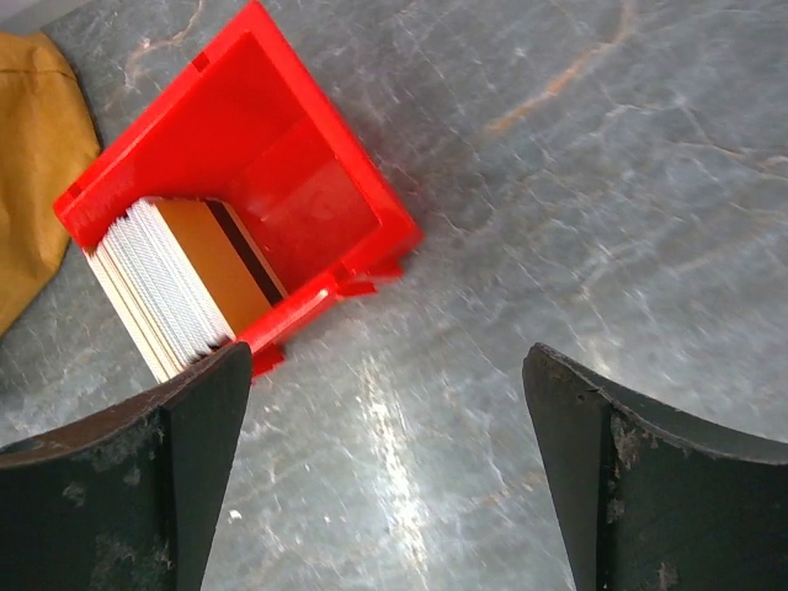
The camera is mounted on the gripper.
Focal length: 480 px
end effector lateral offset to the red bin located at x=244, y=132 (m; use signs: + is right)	-0.075
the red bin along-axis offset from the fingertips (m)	0.151
